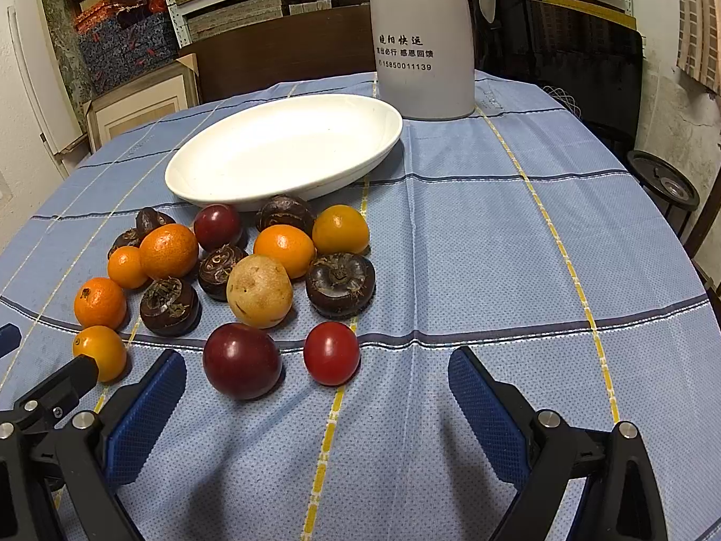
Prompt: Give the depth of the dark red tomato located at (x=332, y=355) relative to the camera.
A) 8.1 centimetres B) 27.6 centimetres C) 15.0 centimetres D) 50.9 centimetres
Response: C

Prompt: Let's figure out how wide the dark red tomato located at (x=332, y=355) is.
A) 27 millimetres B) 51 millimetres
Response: A

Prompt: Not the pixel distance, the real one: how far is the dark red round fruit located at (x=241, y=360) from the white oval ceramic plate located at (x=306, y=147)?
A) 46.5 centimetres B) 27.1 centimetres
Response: B

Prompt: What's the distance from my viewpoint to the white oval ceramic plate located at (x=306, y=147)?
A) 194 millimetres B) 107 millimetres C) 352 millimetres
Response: C

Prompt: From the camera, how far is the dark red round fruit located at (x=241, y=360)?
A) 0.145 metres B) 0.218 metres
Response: A

